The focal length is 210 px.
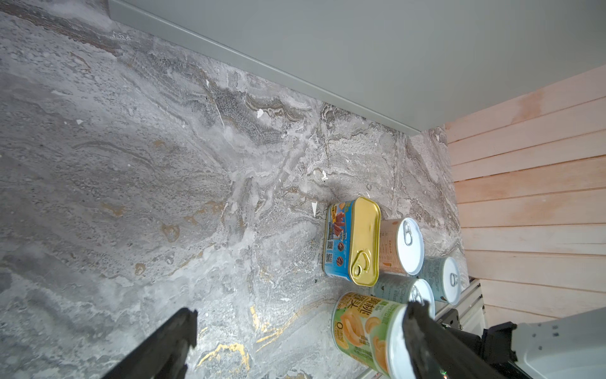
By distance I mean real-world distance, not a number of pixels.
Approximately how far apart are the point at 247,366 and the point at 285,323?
5.2 centimetres

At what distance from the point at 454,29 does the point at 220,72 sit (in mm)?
246

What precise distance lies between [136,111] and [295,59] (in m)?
0.17

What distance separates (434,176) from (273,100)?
0.47 metres

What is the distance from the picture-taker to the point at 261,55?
232 millimetres

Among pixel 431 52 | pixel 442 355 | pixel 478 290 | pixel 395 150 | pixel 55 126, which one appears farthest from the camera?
pixel 478 290

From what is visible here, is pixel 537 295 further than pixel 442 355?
Yes

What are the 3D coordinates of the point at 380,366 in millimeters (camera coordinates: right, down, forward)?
(87, 165, 220)

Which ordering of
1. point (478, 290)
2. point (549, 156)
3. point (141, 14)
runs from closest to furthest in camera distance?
1. point (141, 14)
2. point (549, 156)
3. point (478, 290)

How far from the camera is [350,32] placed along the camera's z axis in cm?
21.1

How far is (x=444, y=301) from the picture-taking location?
1.179 ft

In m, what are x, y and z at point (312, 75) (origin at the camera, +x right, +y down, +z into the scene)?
(0.020, -0.142, 0.269)

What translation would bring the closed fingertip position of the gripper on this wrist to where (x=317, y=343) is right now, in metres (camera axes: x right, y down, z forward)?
(0.025, 0.119, 0.166)

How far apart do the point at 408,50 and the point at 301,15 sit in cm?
13.0

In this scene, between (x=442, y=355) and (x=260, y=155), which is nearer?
(x=442, y=355)

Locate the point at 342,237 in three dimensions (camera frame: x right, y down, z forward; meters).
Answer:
(0.056, 0.048, 0.264)

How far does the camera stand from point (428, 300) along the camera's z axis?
0.31 metres

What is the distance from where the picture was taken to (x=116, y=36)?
7.14 inches

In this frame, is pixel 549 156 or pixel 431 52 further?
pixel 549 156

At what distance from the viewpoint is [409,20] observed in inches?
7.97

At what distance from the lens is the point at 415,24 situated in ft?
0.68

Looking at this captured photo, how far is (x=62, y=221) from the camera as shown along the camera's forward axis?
148 mm

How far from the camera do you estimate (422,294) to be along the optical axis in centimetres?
30.8

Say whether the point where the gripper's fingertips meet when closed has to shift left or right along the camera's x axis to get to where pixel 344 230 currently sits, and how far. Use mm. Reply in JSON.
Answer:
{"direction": "right", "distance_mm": 59}

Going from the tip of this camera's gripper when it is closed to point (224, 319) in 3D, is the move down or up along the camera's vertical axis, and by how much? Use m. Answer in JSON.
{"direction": "down", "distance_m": 0.059}

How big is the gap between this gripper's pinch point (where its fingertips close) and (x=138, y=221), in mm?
154

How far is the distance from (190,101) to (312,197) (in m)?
0.17
